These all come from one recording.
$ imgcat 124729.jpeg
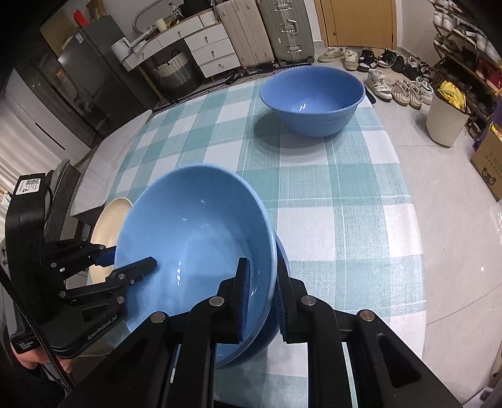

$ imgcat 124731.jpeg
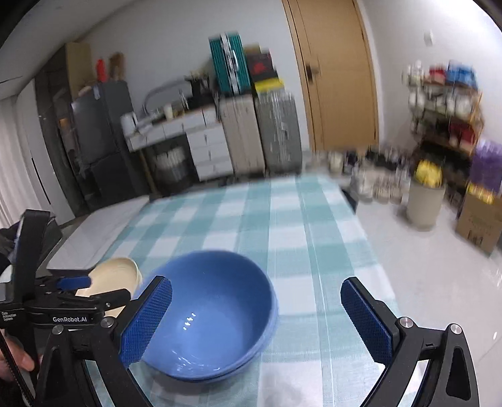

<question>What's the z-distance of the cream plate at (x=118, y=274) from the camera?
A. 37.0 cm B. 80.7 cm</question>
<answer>A</answer>
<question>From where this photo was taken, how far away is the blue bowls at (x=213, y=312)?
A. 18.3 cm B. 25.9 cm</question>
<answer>B</answer>
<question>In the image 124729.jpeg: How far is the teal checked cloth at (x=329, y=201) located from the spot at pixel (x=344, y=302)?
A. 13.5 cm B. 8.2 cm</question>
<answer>A</answer>
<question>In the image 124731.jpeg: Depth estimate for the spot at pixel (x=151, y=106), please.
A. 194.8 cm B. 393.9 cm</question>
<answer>A</answer>
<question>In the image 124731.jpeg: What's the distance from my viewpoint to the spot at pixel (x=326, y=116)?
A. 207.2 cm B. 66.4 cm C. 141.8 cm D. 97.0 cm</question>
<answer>A</answer>
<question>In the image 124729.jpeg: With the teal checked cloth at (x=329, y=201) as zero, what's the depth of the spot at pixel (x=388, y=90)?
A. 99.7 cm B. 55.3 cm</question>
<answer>B</answer>
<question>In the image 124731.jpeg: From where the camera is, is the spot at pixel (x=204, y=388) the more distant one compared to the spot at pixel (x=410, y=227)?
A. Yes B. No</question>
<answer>B</answer>
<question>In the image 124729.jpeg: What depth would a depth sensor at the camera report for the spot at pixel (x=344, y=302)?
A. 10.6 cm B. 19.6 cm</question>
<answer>B</answer>
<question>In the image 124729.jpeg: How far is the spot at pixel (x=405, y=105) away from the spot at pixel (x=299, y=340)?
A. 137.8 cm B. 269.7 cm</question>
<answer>A</answer>
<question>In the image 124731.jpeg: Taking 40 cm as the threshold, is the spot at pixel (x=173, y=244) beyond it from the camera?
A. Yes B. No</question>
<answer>A</answer>
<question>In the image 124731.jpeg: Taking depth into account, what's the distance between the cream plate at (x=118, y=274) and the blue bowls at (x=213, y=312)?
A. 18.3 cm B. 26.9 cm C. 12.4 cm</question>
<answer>B</answer>
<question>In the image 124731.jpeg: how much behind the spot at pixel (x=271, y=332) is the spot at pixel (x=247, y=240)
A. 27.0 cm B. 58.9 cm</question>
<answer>A</answer>
